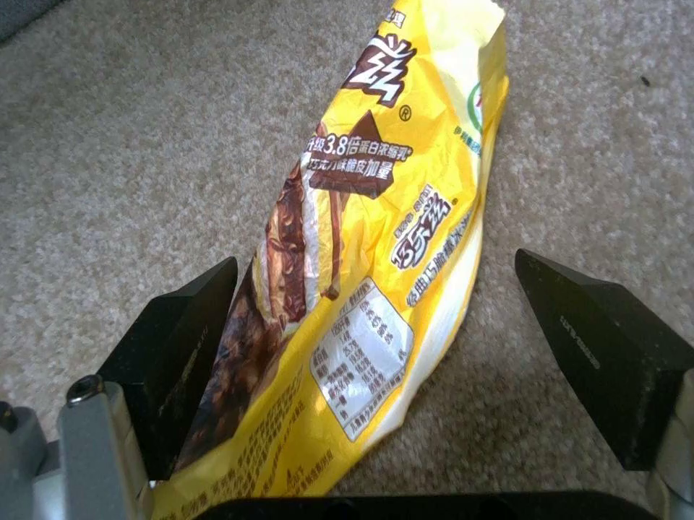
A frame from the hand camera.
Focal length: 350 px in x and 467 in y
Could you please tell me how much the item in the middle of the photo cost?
I'm sorry, but the photo doesn't show what it cost, so I can't tell.
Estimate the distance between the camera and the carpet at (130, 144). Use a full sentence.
The estimated depth of the carpet at (130, 144) from the camera is 17.5 cm.
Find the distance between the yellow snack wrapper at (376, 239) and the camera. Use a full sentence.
Measured from the camera, the yellow snack wrapper at (376, 239) is 12.4 cm away.
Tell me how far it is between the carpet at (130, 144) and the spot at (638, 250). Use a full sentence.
The 3D distance between the carpet at (130, 144) and the spot at (638, 250) comes to 23.0 cm.
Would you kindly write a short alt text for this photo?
A yellow and brown food wrapper with Chinese writing lies on a carpet between two dark gripper fingers.
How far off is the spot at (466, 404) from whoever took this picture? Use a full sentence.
The spot at (466, 404) appears at a camera distance of 12.6 cm.
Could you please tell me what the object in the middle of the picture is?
A yellow snack wrapper
